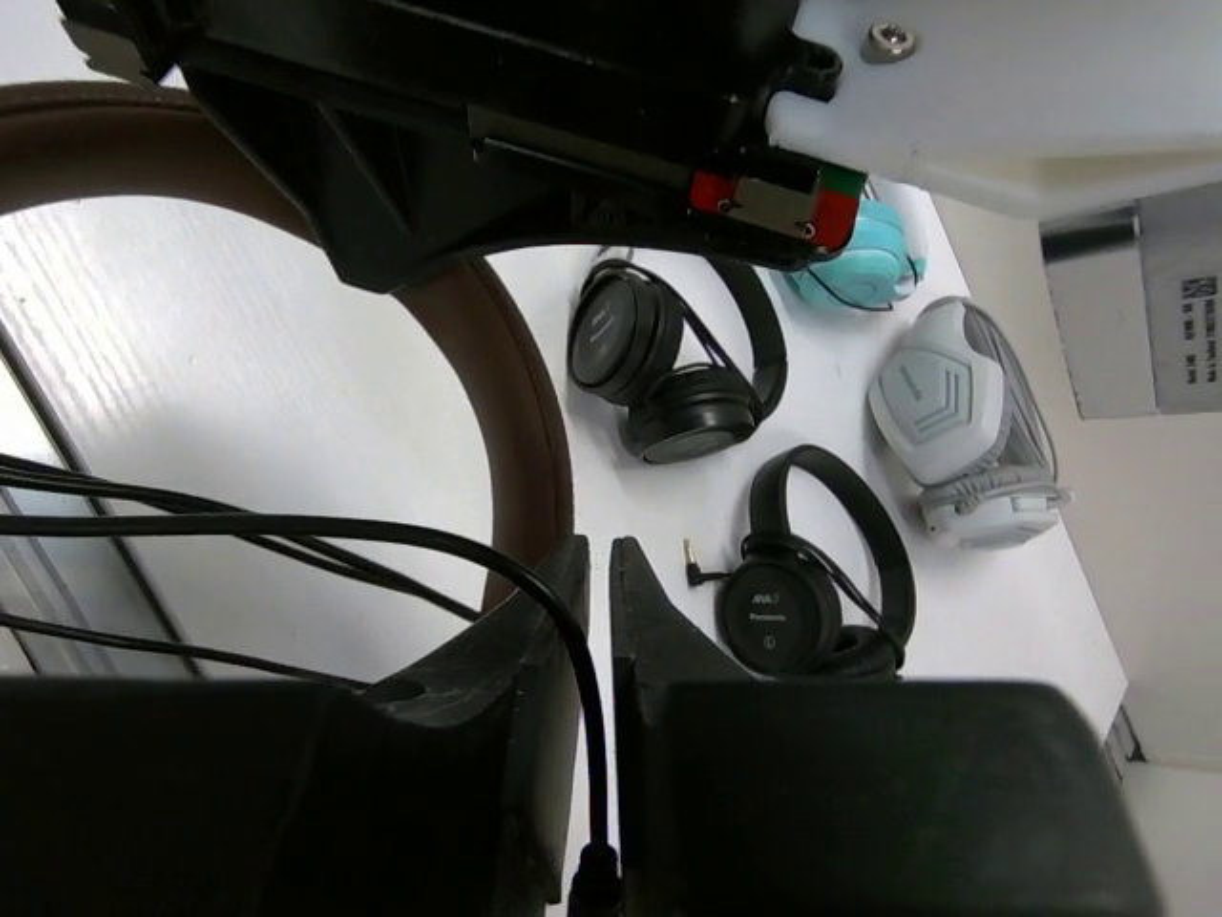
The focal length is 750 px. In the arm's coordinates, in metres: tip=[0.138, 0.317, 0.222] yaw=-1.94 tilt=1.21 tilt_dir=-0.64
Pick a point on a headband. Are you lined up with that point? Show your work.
Headband: at (526, 409)
Going straight down, the gripper lands at: (331, 599)
Error right in the image ≈ -0.007 m, after correcting for the viewing angle (in raw pixels, the point is right of the landing spot)
Error up in the image ≈ 0.033 m
Image right, in the arm's axes = (cos(yaw), sin(yaw)) = (cos(-1.94), sin(-1.94)) = (-0.361, -0.933)
Image up, in the arm's axes = (-sin(yaw), cos(yaw)) = (0.933, -0.361)
Move = error right * image right + error up * image up = -0.007 * (-0.361, -0.933) + 0.033 * (0.933, -0.361) = (0.033, -0.005) m
New position = tip + move = (0.138, 0.317) + (0.033, -0.005) = (0.171, 0.312) m
Distance to move = sqrt(0.033^2 + (-0.005)^2) = 0.033 m
Lined up (within 0.02 m)? 0.033 >= 0.02, so no
